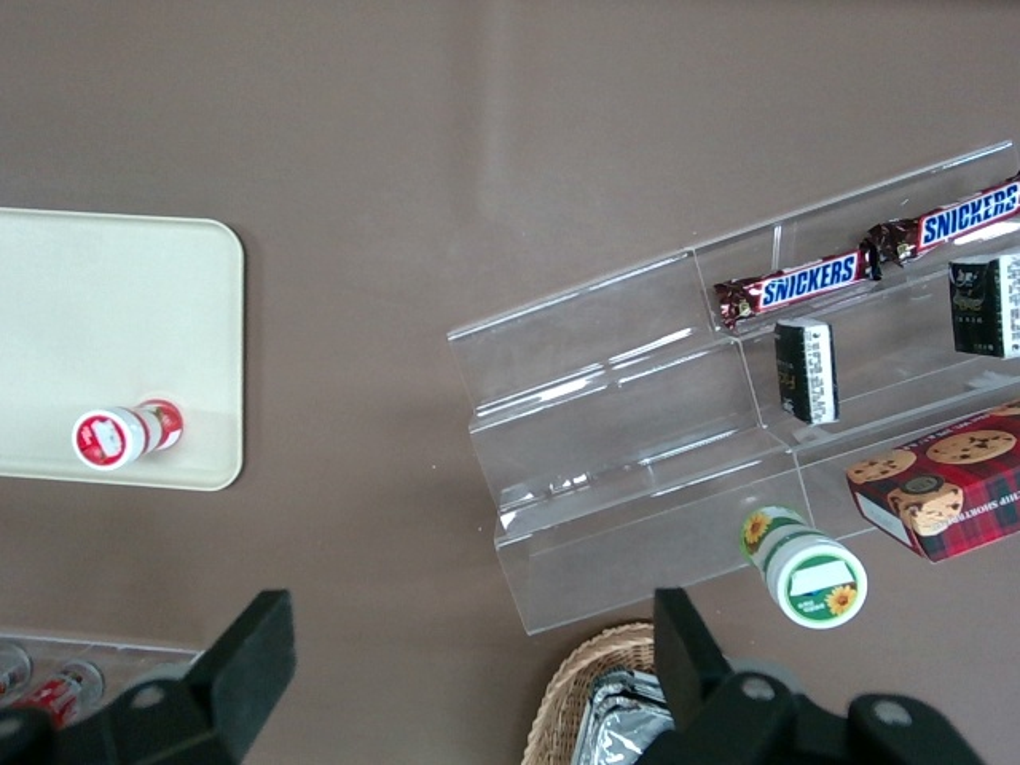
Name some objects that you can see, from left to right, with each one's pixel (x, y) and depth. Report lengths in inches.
- red and white bottle: [113, 437], 20.4 in
- wicker basket: [552, 738], 23.3 in
- clear plastic organizer tray: [623, 435], 22.9 in
- silver foil package: [625, 711], 21.7 in
- chocolate candy bar: [746, 297], 19.7 in
- small black box: [805, 351], 17.6 in
- white sunflower container: [815, 579], 13.4 in

